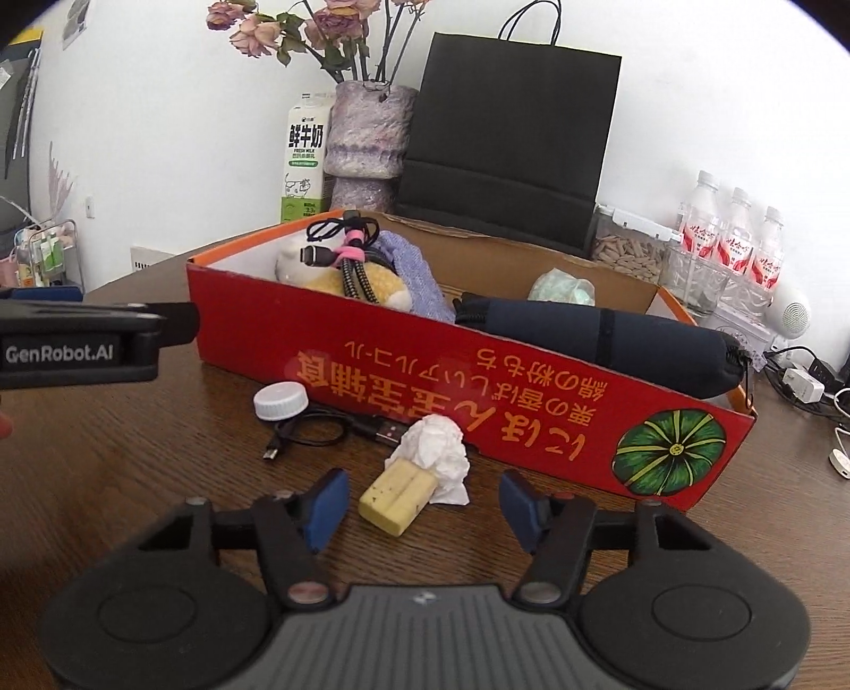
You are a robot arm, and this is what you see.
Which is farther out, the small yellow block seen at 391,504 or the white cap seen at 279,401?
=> The white cap.
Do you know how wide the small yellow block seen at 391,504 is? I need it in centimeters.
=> 2.3cm.
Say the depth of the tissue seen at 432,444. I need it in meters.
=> 0.174m.
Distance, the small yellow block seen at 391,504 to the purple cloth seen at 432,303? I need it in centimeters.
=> 18.7cm.
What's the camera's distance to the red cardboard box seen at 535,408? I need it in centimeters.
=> 17.8cm.
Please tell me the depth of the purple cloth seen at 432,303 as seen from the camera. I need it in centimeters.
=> 30.4cm.
